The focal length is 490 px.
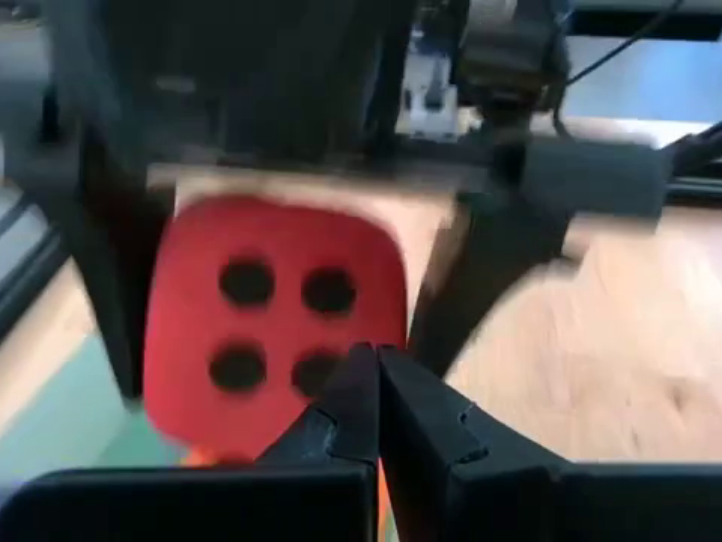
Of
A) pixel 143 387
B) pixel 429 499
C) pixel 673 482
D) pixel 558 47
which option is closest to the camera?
pixel 673 482

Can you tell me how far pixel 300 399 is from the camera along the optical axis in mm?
142

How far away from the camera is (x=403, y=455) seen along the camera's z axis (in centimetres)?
8.0

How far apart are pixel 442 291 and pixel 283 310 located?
4.5 cm

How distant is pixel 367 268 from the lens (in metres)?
0.137

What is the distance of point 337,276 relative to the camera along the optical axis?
137mm

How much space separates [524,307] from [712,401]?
12.6 cm

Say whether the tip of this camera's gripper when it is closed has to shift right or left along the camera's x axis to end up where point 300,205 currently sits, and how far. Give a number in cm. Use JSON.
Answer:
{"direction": "left", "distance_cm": 2.0}

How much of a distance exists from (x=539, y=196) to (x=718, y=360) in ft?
1.037

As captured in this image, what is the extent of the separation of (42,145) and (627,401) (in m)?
0.338

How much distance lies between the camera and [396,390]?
0.083 metres

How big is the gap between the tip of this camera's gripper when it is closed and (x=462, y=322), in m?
0.038

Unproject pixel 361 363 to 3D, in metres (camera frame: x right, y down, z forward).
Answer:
(0.000, 0.018, 0.094)

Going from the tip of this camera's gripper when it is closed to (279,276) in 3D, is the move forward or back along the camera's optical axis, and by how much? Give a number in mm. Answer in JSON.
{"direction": "forward", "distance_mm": 28}

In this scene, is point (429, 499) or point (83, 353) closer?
point (429, 499)

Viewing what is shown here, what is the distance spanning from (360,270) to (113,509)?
10.6 cm

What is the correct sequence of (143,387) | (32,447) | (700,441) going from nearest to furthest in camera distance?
(143,387)
(32,447)
(700,441)

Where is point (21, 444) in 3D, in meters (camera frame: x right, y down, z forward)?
(-0.200, 0.103, 0.271)

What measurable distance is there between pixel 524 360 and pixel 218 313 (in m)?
0.253

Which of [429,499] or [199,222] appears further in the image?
[199,222]

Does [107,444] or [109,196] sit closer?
[109,196]

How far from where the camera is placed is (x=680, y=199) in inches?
18.47

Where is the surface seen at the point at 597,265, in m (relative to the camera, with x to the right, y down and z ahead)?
(0.192, -0.004, 0.408)

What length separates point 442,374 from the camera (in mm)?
145

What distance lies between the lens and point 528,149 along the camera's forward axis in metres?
0.113

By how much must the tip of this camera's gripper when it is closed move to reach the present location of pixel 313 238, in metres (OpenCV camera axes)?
(-0.016, -0.029, 0.025)

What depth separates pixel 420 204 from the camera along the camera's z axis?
45.8 centimetres
